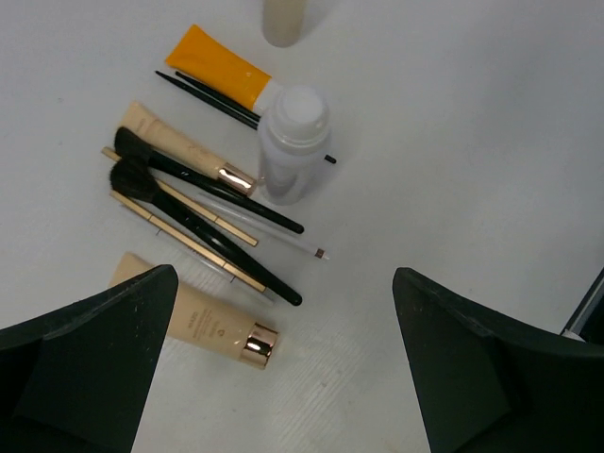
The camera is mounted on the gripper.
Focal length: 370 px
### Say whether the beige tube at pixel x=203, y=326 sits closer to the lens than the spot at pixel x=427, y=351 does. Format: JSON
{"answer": false}

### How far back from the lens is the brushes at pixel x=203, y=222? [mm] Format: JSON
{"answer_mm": 306}

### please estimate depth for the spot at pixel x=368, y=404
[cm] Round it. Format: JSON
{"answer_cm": 31}

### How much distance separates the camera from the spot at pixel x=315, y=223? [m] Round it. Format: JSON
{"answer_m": 0.32}

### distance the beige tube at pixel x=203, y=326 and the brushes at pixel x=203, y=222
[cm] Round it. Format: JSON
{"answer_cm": 8}

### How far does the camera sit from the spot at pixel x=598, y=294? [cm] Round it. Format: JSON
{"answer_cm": 35}

